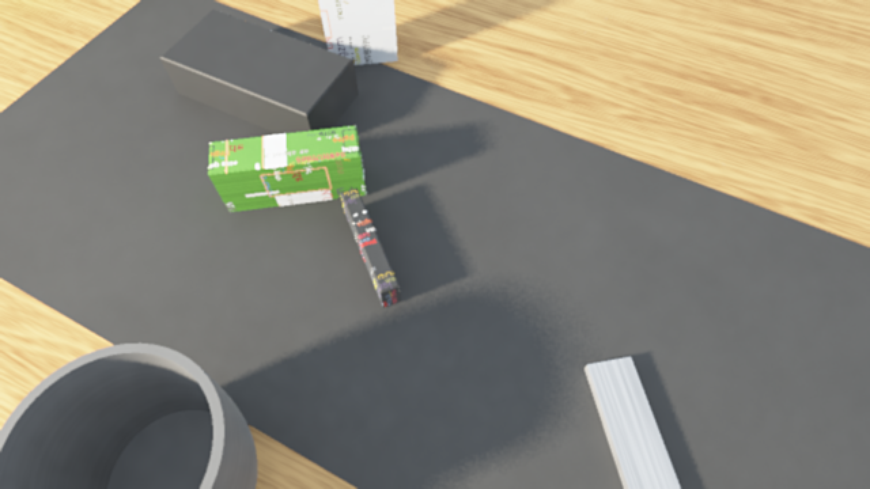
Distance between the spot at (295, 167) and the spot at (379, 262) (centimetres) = 6.4
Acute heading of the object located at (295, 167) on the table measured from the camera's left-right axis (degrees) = 9
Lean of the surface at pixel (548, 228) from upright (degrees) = 90
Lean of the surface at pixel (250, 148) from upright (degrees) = 90
